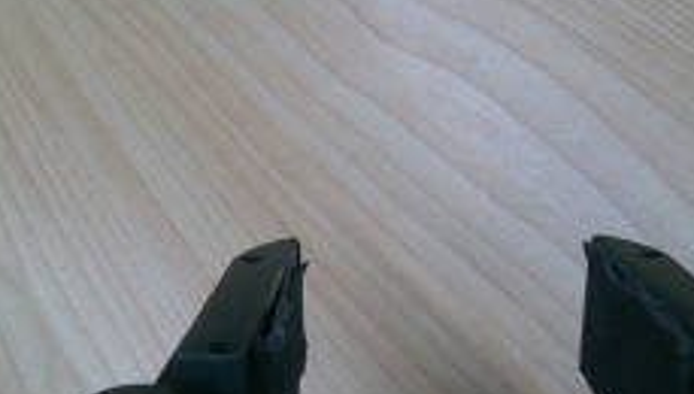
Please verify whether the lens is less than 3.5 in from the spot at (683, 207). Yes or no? no
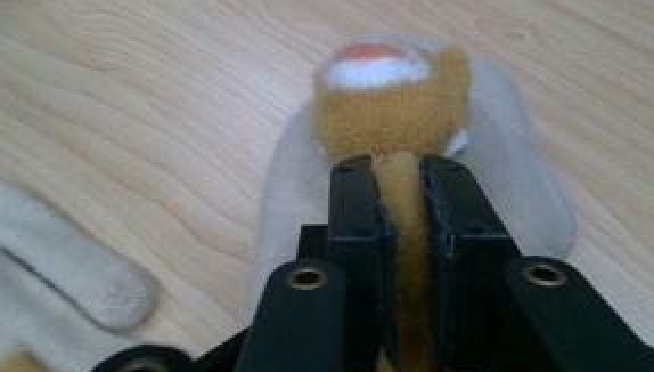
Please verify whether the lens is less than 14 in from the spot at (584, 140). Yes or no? yes
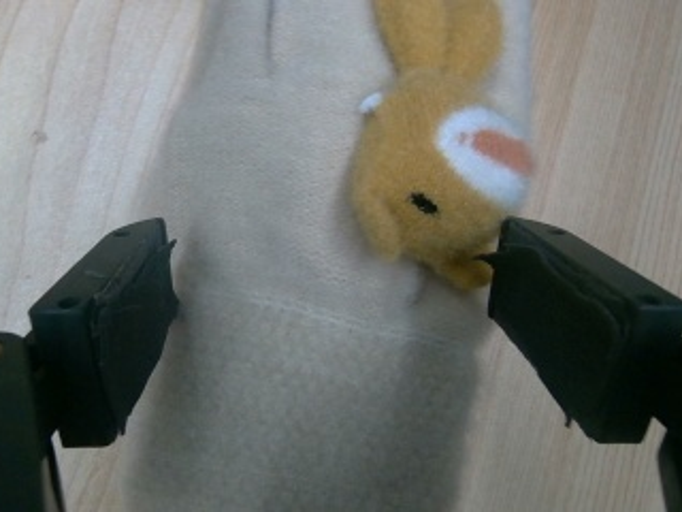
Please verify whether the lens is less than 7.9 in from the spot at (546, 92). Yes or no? yes
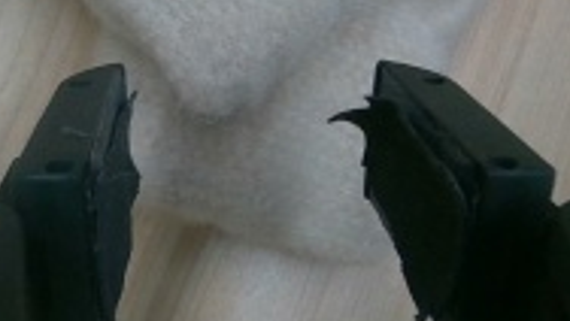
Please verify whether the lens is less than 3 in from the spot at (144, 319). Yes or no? no
